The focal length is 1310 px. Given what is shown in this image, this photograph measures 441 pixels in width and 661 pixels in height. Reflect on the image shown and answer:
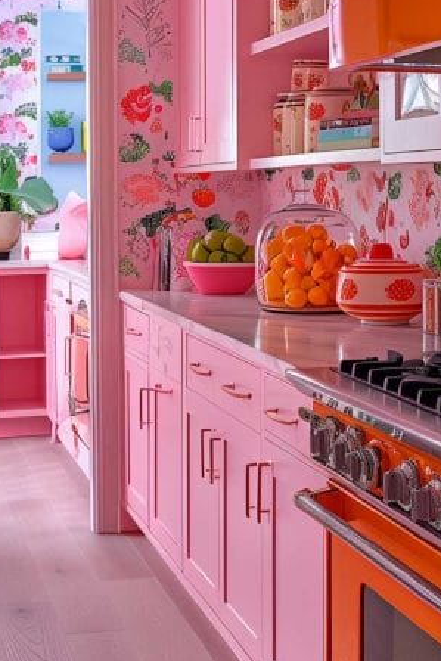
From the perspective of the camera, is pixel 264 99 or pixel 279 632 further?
pixel 264 99

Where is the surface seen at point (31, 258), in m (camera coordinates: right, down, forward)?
(-1.03, -0.39, 7.18)

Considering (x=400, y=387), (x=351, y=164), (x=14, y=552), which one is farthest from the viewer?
(x=14, y=552)

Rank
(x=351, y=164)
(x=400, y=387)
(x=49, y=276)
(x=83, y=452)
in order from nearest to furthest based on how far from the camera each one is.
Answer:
1. (x=400, y=387)
2. (x=351, y=164)
3. (x=83, y=452)
4. (x=49, y=276)

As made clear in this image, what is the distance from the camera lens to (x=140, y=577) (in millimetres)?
4258

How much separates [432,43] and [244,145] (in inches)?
78.4

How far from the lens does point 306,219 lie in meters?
4.01

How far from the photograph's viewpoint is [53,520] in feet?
16.5

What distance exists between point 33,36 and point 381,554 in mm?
6228

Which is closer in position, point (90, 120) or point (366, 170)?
point (366, 170)

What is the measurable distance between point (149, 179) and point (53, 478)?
5.34 feet

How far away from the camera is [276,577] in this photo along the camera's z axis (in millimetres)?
2905

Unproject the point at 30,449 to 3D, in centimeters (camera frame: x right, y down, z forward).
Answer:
(-92, 57, 645)

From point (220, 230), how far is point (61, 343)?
195 cm

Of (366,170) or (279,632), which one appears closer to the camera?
(279,632)

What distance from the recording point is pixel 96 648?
3600 millimetres

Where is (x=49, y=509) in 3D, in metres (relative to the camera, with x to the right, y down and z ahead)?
(-0.66, 0.69, 5.18)

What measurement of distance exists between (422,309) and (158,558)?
173 cm

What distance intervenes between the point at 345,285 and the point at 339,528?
3.80 ft

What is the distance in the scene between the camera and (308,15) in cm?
366

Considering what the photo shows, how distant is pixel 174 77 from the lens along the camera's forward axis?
15.6ft

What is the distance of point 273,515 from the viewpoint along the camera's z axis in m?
2.89

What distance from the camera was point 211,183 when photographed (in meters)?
4.77
